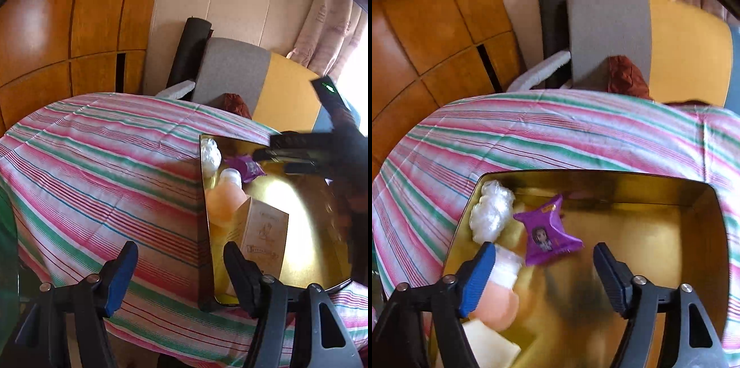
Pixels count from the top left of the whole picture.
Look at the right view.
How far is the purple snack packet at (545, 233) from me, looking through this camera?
~0.151m

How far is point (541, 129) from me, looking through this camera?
~0.299m

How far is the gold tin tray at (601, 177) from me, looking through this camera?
~0.170m

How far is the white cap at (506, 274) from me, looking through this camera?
~0.138m

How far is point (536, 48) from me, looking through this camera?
~0.950m

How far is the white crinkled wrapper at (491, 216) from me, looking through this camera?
~0.172m

